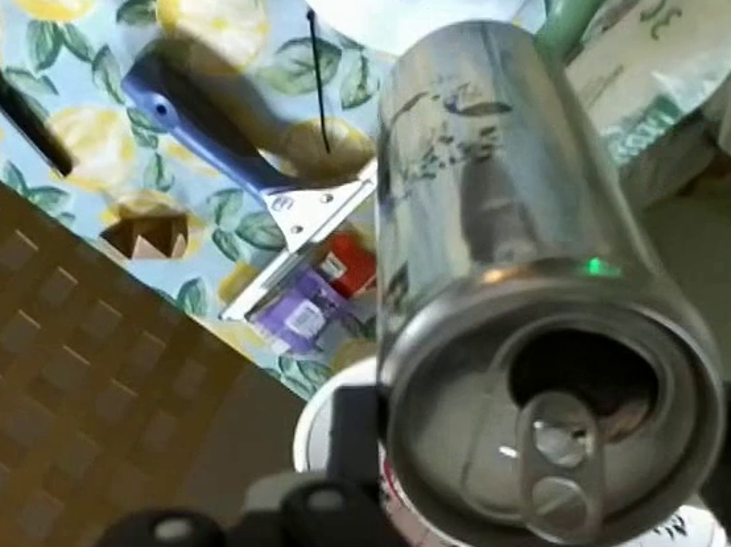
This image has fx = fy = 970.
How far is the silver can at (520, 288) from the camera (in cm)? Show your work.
True span ≈ 4.8 cm
Opposite edges: (380, 300), (667, 277)
Apparent span = √((667 − 380)² + (300 − 277)²) = 288 px
Depth = focal length × true span / apparent span = 970 × 4.8 / 288 = 16.2 cm
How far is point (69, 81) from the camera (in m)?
0.675
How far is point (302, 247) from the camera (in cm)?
68.9
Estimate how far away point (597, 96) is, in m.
0.355
